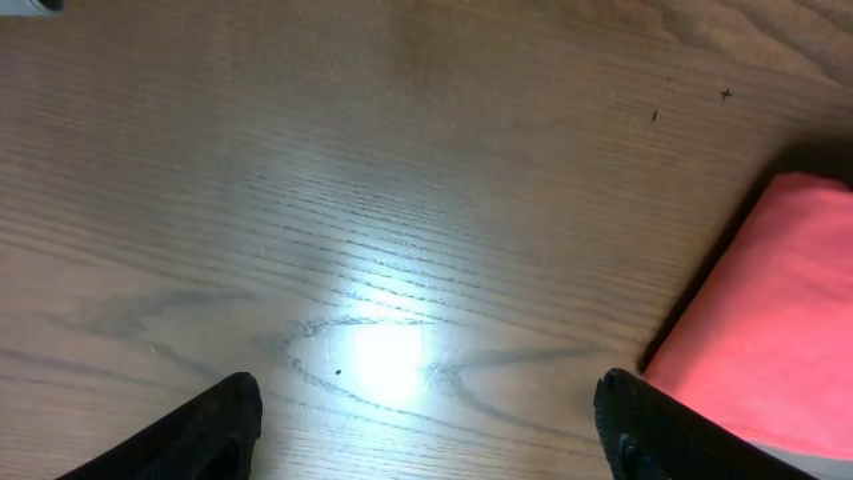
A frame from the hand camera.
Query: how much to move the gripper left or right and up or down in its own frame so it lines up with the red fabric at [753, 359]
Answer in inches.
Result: To center the red fabric at [753, 359] on the tool axis, the gripper moves 7.6 in right and 4.0 in down.
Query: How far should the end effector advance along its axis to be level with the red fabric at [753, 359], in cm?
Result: The approach depth from the fingertips to the red fabric at [753, 359] is about 12.6 cm.
